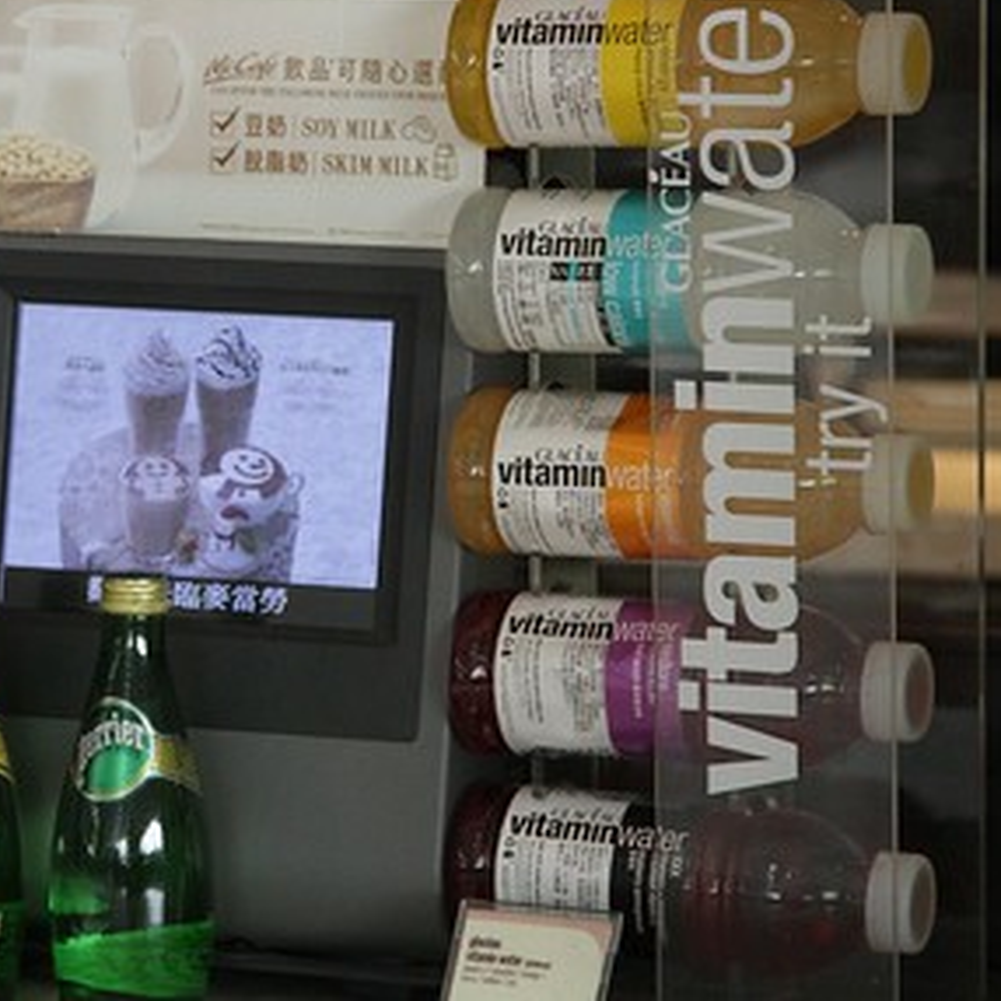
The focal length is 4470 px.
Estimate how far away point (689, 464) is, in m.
1.836
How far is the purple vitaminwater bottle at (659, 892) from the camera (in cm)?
183.6
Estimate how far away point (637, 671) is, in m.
1.862
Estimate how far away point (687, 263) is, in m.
1.846
